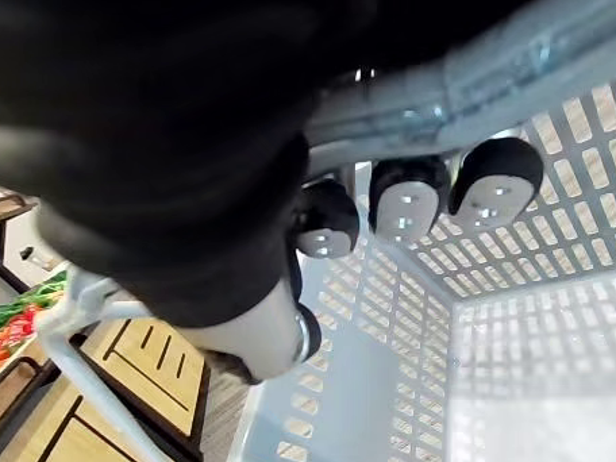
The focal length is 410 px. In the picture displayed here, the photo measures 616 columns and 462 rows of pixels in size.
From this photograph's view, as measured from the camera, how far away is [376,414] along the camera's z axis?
262 millimetres

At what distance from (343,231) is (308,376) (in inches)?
6.18

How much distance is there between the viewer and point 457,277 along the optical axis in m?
0.348

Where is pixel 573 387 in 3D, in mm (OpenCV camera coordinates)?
(188, 110, 276)

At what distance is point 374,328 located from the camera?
0.284m

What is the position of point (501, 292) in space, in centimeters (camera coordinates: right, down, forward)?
(16.8, 5.3, 34.6)

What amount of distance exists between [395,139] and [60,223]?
0.054 meters

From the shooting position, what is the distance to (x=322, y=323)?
0.247m

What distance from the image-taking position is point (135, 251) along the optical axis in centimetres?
6.1

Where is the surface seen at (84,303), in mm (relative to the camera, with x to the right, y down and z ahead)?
(-72, 24, 134)

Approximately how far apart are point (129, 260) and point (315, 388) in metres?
0.192

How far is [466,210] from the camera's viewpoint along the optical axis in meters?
0.096

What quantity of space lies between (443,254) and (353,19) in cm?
29.8

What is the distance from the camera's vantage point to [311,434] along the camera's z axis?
21.8cm

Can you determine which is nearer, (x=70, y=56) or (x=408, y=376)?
(x=70, y=56)

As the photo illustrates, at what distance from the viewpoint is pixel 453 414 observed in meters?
0.316

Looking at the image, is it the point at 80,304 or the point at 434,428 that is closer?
the point at 80,304

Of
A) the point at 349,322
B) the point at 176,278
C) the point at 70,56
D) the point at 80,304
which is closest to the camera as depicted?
the point at 70,56

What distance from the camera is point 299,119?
59 millimetres

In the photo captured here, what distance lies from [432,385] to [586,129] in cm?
20.9

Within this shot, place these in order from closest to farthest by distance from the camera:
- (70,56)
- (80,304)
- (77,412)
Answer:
1. (70,56)
2. (80,304)
3. (77,412)

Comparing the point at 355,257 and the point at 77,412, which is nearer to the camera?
the point at 355,257
